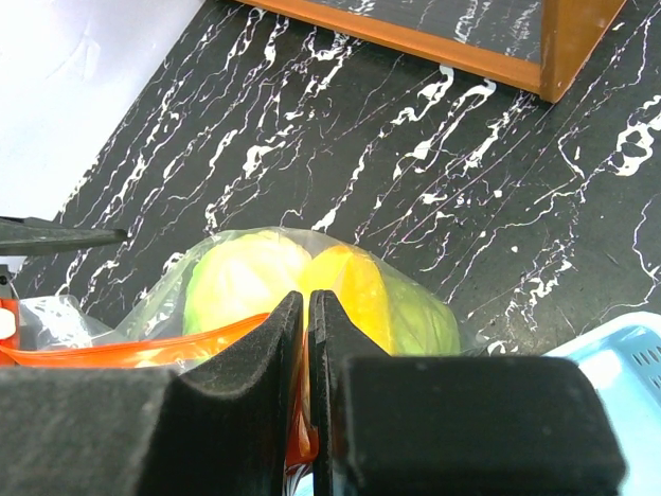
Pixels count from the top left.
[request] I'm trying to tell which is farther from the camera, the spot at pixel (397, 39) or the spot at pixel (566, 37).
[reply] It's the spot at pixel (397, 39).
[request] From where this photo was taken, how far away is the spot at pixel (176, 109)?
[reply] Roughly 55 centimeters.
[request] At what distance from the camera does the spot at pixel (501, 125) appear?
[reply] 35 centimeters or so.
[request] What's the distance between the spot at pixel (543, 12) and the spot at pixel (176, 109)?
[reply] About 45 centimeters, straight-line.
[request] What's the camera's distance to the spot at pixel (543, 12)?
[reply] It's 25 centimeters away.
